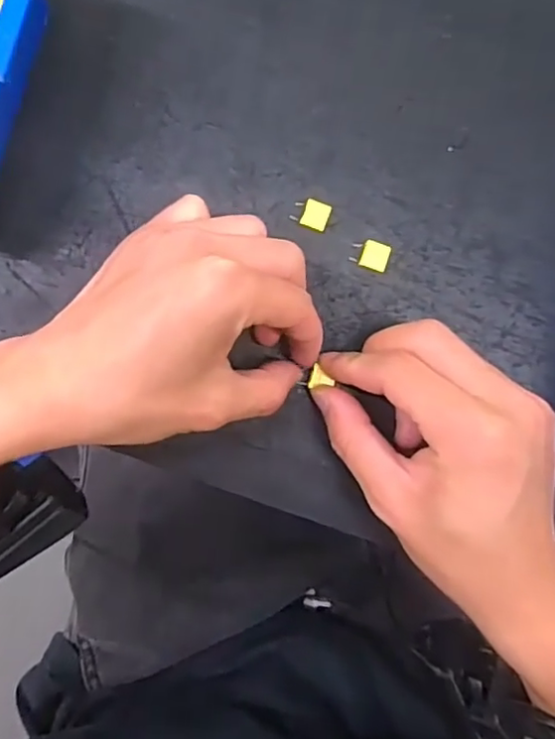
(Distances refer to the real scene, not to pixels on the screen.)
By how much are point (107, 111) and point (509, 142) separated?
0.673 ft

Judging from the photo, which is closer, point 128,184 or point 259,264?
point 259,264

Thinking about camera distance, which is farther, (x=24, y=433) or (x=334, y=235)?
(x=334, y=235)

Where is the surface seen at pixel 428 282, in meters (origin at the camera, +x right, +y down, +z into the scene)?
(0.075, -0.047, 0.305)

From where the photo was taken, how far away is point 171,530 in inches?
17.54

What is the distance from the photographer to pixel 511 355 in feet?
1.017

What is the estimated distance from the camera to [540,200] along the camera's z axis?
0.999ft

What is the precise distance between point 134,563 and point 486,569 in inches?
10.57

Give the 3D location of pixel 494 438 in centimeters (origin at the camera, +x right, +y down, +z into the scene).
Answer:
(8.1, 2.4, 23.7)

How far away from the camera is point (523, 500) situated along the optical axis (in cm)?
24.9

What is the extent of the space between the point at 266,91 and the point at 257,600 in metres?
0.350

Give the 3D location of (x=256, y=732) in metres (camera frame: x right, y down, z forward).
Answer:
(-0.016, 0.233, 0.422)

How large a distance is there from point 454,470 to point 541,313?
0.114 m

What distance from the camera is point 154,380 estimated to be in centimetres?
22.8

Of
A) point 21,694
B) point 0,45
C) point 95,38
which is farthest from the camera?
point 21,694

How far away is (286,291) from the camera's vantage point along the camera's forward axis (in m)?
0.245

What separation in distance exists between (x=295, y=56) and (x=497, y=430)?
0.669 ft

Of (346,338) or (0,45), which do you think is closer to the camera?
(0,45)

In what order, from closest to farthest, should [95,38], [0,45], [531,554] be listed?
[0,45] < [531,554] < [95,38]

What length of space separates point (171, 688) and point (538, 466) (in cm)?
31.8

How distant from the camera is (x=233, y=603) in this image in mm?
456

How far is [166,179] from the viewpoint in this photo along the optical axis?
0.952 ft

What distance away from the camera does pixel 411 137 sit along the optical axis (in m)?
0.302
